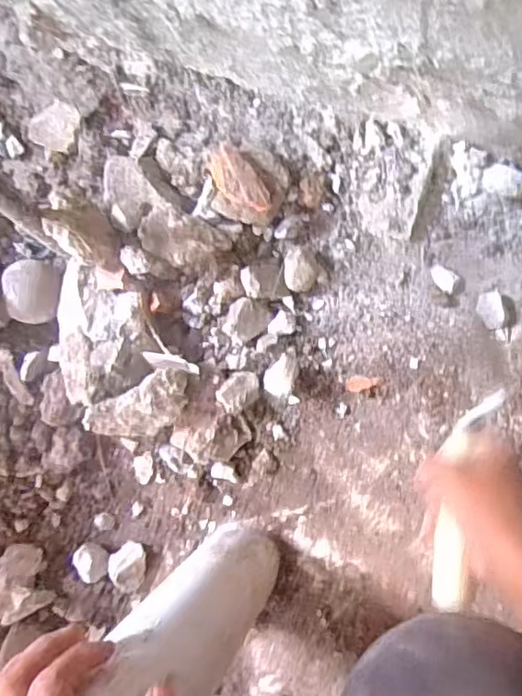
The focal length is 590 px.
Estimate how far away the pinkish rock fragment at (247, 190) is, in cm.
61.4
